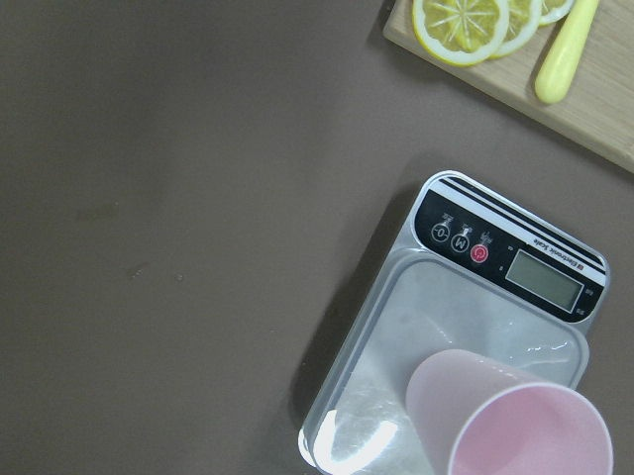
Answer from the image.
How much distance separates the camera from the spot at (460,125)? 12.0 inches.
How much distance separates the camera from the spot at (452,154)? 12.1 inches.
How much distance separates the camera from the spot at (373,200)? 11.8 inches.
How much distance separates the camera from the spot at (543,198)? 12.6 inches.
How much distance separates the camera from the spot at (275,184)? 11.4 inches.
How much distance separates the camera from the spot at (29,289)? 10.8 inches.
